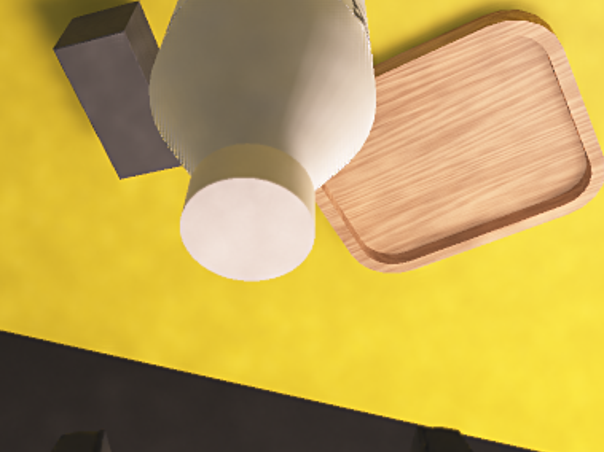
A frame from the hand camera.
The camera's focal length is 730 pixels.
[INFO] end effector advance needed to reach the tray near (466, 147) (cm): 21
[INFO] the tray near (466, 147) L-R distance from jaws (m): right 0.10
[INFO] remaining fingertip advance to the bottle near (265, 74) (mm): 85
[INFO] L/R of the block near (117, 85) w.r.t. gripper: left
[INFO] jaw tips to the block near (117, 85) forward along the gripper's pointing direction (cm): 20
